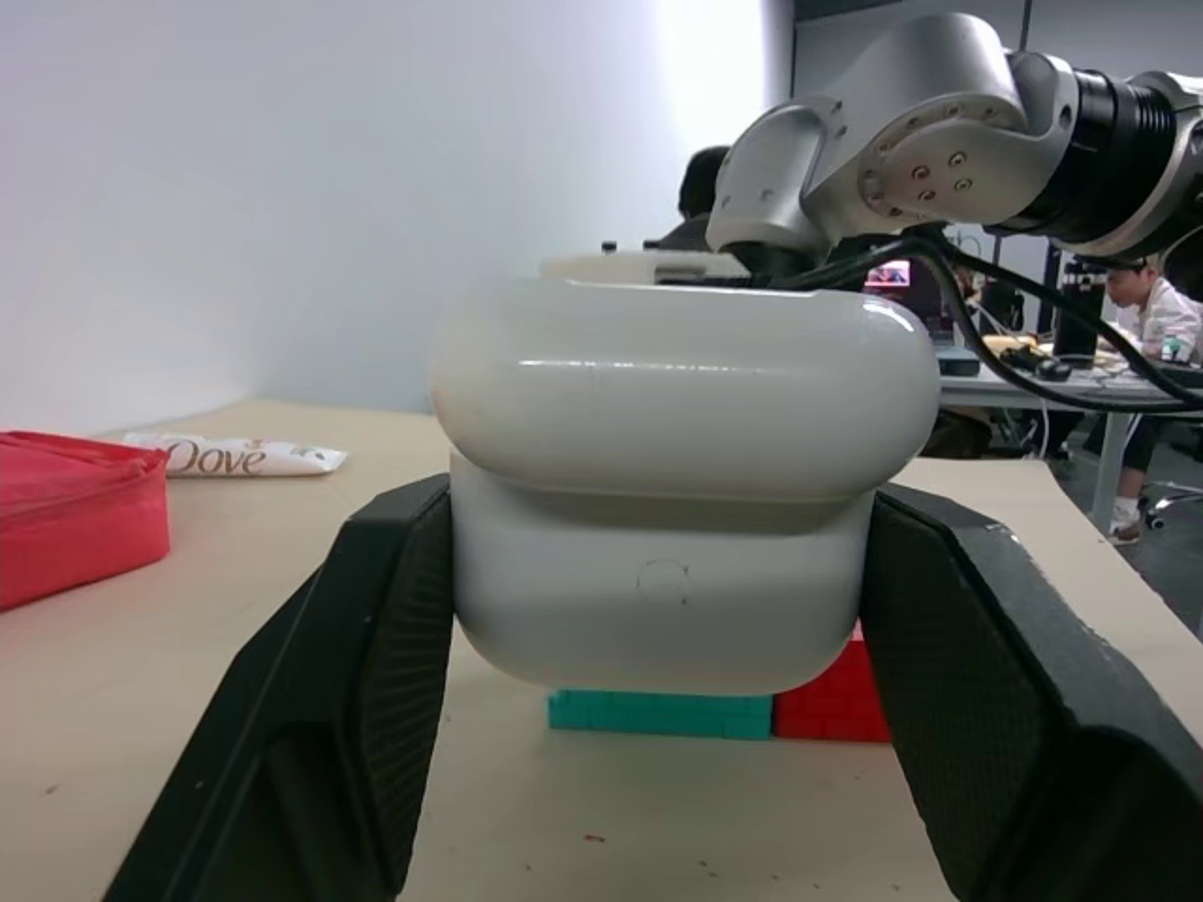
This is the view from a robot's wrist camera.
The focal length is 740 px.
check: width of the case near (677, 489) < 2 cm? Answer yes or no.
No
Range to the case near (677, 489)?
Around 7.8 cm
